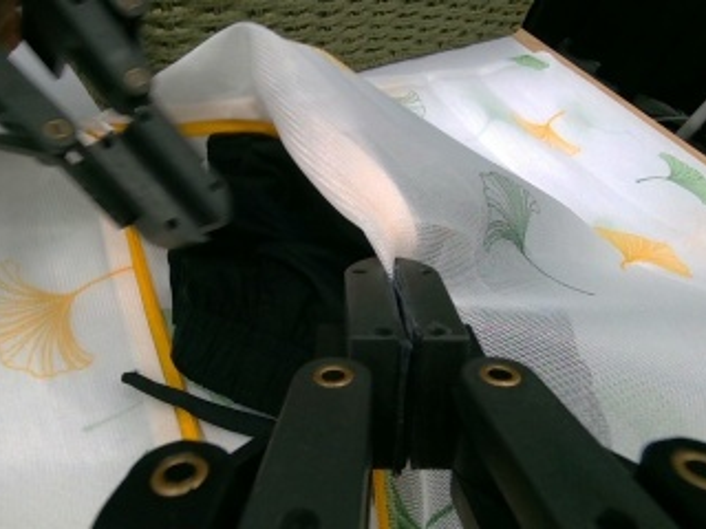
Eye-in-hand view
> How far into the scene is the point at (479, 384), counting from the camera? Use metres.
0.070 metres
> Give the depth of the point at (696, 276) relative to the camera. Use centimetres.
29.4 centimetres
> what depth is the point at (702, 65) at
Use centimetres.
160.6 centimetres
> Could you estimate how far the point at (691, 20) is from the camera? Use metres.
1.612 metres
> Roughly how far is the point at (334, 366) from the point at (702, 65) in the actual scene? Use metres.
2.047 metres
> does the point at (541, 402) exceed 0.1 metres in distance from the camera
no
